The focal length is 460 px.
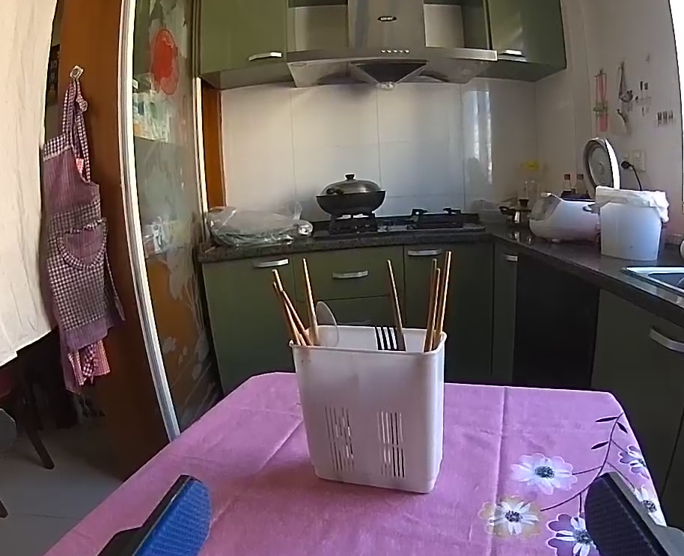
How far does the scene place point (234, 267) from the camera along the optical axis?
1.958 meters

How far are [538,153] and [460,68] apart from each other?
2.271 ft

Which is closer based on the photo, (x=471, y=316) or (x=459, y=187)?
(x=471, y=316)

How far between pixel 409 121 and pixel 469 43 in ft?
1.805

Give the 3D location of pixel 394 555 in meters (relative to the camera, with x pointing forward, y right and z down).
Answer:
(0.342, 0.041, 0.236)

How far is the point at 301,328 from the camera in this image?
45.1cm

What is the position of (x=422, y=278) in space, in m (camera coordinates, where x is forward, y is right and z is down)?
(1.977, 0.346, -0.003)

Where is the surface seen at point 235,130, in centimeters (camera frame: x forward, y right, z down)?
(237.4, -58.2, -80.8)

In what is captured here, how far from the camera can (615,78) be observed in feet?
5.379

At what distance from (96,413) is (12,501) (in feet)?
2.342

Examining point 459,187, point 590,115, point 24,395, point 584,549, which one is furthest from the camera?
point 459,187

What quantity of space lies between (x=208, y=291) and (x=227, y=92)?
1.129 m

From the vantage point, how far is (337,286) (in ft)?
6.509

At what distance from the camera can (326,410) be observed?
43.8 centimetres

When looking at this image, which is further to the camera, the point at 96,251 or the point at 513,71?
the point at 513,71

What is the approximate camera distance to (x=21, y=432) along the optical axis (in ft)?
6.541

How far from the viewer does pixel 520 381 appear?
1.698 m

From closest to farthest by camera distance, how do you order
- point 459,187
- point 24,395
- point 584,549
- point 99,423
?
point 584,549
point 24,395
point 99,423
point 459,187

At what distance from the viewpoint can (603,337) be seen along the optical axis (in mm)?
1050

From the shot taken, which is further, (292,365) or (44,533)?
(292,365)

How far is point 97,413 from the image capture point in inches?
82.78

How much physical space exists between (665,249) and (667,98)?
0.610m

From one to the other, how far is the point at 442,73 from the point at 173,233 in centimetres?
150.1
